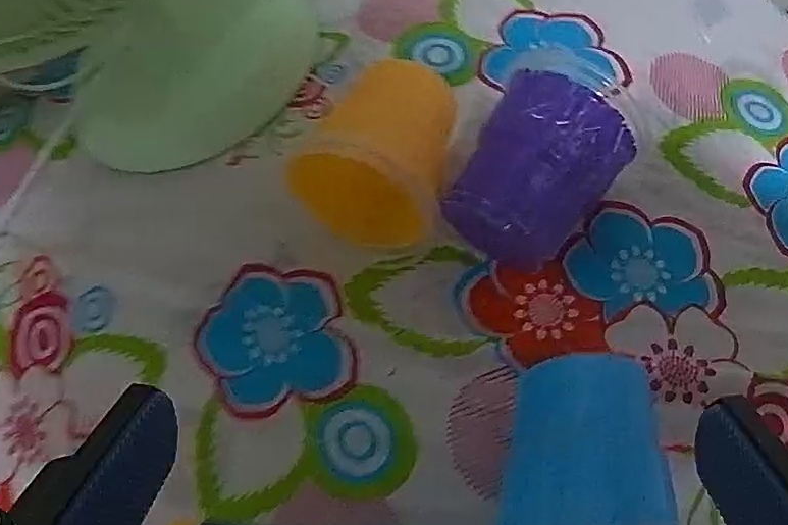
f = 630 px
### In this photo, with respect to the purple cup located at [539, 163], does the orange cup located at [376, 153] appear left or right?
left

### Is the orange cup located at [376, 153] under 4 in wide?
yes

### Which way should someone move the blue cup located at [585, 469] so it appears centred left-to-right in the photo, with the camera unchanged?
left

